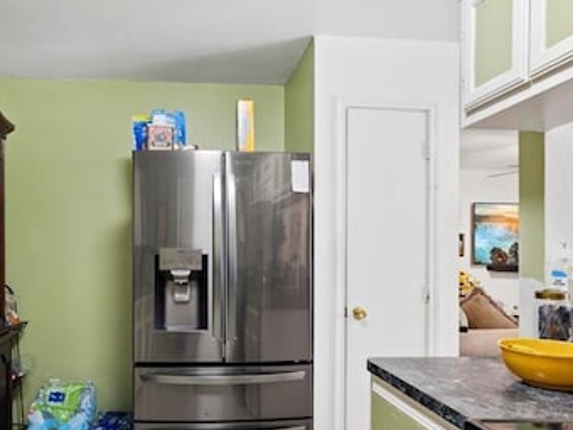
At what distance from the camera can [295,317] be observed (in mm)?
2594

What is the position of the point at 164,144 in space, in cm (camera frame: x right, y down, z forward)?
(-69, -39, 266)

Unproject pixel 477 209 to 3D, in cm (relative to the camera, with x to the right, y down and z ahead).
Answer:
(247, -4, 702)

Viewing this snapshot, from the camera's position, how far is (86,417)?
274 centimetres

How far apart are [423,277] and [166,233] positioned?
1.46 metres

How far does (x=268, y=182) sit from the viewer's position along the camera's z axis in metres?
2.60

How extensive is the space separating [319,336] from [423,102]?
1.45m

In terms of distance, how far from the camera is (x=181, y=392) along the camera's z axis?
241cm

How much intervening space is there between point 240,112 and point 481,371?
76.5 inches

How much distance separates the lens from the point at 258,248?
2562 mm

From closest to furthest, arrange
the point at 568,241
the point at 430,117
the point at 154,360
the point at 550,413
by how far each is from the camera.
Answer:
the point at 550,413
the point at 568,241
the point at 154,360
the point at 430,117

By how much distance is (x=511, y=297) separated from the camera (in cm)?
696

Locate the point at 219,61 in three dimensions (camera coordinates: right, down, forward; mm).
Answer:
(-435, -947, 3084)

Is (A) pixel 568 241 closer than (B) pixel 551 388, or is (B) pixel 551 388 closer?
(B) pixel 551 388

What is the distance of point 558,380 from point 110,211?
2.72 meters

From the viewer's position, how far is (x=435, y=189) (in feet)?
9.55

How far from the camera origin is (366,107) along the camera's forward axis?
2.88 meters

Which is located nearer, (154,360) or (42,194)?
(154,360)

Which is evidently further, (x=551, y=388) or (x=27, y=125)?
(x=27, y=125)

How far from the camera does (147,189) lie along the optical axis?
2453 millimetres

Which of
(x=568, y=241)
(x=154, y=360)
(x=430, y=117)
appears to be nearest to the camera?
(x=568, y=241)

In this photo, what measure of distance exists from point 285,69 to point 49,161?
170 centimetres

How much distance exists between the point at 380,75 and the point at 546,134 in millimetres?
1234
